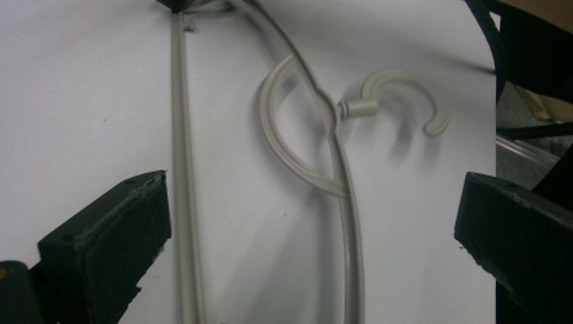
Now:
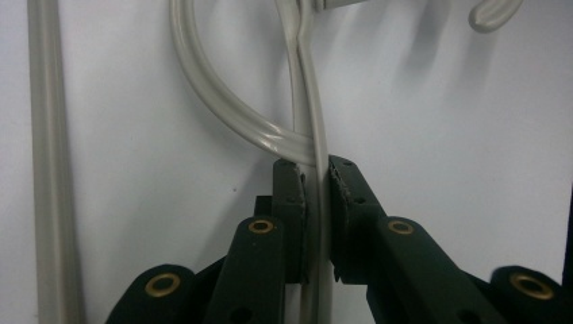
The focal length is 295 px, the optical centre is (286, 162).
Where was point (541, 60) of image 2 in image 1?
[471, 158]
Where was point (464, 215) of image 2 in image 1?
[432, 243]
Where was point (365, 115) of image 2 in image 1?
[369, 177]
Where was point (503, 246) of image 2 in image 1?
[458, 265]
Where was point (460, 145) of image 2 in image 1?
[427, 201]
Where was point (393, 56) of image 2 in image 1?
[384, 146]
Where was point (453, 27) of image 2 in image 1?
[419, 134]
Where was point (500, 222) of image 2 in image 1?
[455, 250]
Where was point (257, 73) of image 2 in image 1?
[305, 147]
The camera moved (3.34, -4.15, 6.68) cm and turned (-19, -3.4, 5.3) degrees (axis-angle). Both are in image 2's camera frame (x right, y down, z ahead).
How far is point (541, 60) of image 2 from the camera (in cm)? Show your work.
In image 1: (471, 158)
Lens distortion: small
With the camera's turn undone = (471, 158) rotated by (19, 3.4, -5.3) degrees = (506, 33)
Shift in x = 506 - 541 = -35 px
Pixels from centre = 506 - 286 = 220 px
Depth = (focal length * move right - pixels from centre * move ahead) / shift = (295 * 3.34 - 220 * 6.68) / (-35) = (985.3 - 1469.6) / (-35) = -484.3 / (-35) = 13.8 cm
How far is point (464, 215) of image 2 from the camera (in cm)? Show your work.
In image 1: (432, 243)
Lens distortion: small
With the camera's turn undone = (432, 243) rotated by (19, 3.4, -5.3) degrees = (453, 130)
Shift in y = 130 - 215 = -85 px
Pixels from centre = 130 - 162 = -32 px
Depth = (focal length * move down - pixels from centre * move ahead) / shift = (295 * (-4.15) - (-32) * 6.68) / (-85) = (-1224.25 - (-213.76)) / (-85) = -1010.49 / (-85) = 11.9 cm
